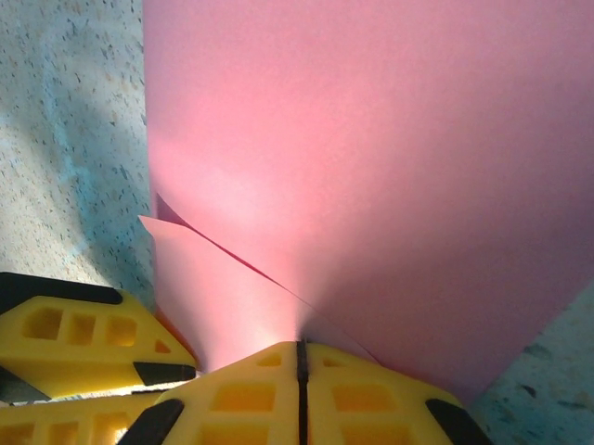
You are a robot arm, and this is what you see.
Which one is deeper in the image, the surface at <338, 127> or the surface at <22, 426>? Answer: the surface at <22, 426>
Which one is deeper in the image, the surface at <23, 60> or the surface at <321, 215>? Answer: the surface at <23, 60>
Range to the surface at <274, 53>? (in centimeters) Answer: ~6.7 centimeters
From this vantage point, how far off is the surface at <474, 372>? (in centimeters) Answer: ~6.4 centimeters
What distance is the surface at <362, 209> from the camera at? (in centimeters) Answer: ~6.7 centimeters
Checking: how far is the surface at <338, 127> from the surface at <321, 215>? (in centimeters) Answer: ~1.8 centimeters
